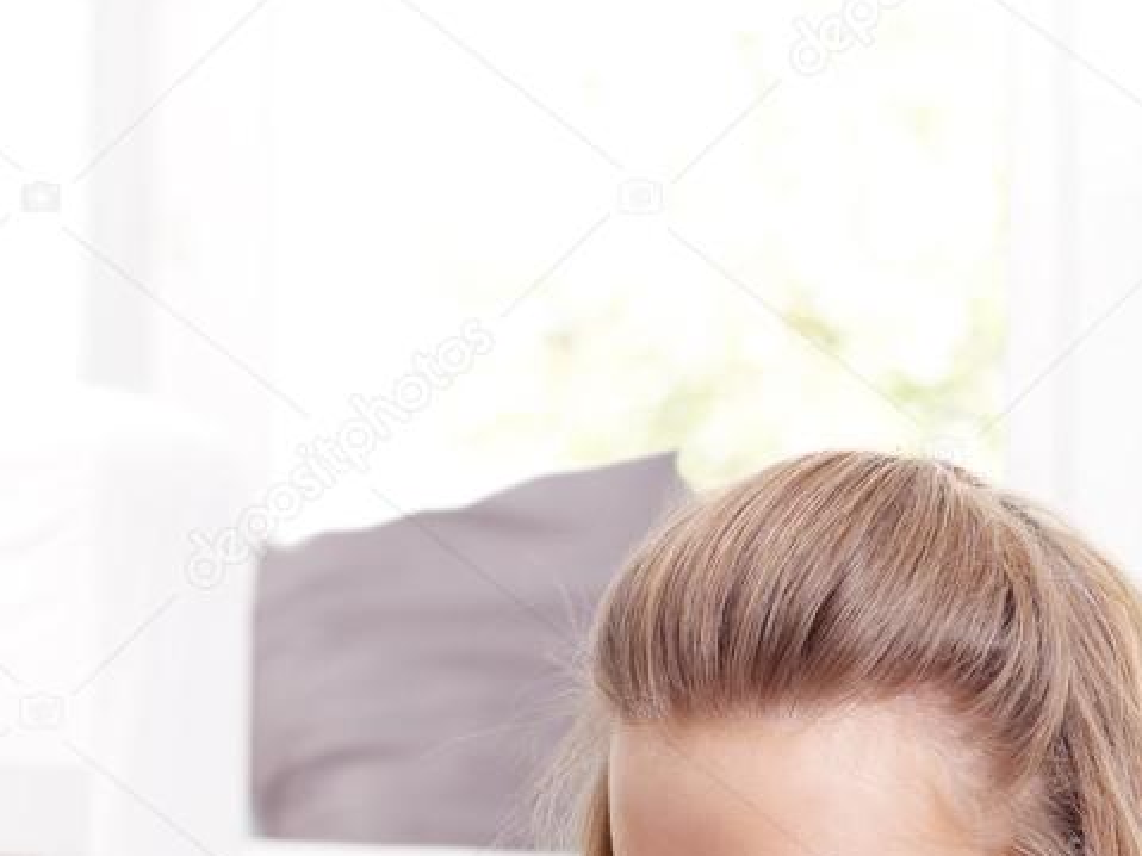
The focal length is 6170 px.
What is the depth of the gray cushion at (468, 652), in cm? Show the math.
Opposite edges: (256, 830), (676, 462)
True span ~ 36.2 cm
Span in pixels = sqrt((676 - 256)**2 + (830 - 462)**2) = 558 px
Depth = focal length * true span / span in pixels = 6170 * 36.2 / 558 = 400.3 cm
